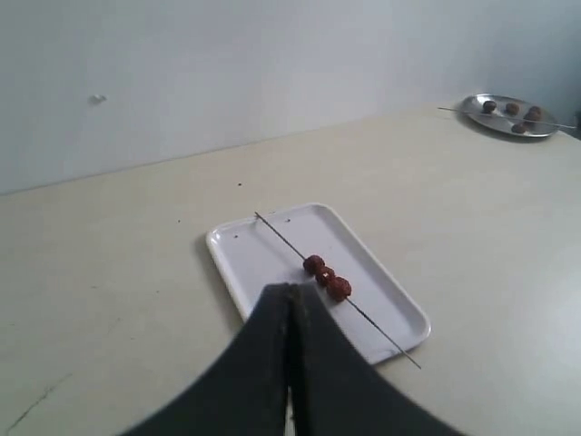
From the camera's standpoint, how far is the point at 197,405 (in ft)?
0.214

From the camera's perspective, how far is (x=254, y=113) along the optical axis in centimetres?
77.7

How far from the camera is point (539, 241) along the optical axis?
652 millimetres

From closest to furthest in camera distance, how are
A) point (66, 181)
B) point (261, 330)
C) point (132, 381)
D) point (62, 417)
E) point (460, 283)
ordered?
point (261, 330), point (62, 417), point (132, 381), point (460, 283), point (66, 181)

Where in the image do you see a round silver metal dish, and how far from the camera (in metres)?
(506, 117), 0.963 metres

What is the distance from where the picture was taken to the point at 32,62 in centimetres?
55.9

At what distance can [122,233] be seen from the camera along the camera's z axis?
597 millimetres

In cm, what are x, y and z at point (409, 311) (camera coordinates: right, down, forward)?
(14.1, 13.2, 52.3)

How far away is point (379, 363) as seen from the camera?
0.468m

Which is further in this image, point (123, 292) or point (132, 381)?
point (123, 292)

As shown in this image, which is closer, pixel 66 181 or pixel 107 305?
pixel 107 305

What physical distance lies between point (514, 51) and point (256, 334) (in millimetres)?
1137

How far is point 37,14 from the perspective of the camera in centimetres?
53.0

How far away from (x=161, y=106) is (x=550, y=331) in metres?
0.598

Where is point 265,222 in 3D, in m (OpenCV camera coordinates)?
(-0.033, 0.034, 0.631)

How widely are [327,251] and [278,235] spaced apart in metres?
0.071

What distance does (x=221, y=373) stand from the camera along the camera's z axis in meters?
0.075

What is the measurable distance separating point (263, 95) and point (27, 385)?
1.738ft
